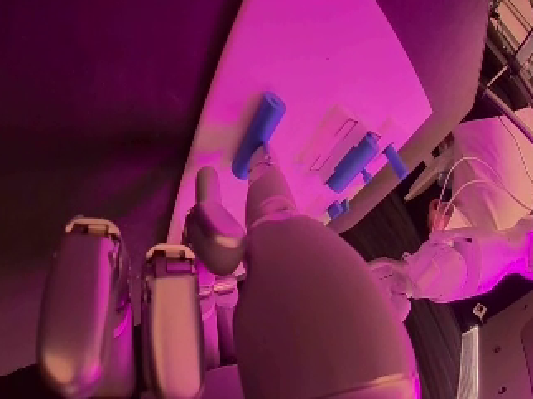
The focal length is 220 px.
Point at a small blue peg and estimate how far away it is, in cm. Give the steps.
Location: (259, 134)
Endpoints: (238, 175), (277, 97)
Size in the image = √((277 − 238)² + (175 − 97)²) = 87 px
Real size ≈ 4.7 cm
Depth = focal length × real size ÷ size in the image = 220 × 4.7 ÷ 87 = 11.9 cm
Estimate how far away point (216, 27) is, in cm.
8.2
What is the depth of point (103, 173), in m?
0.106
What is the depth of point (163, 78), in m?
0.088
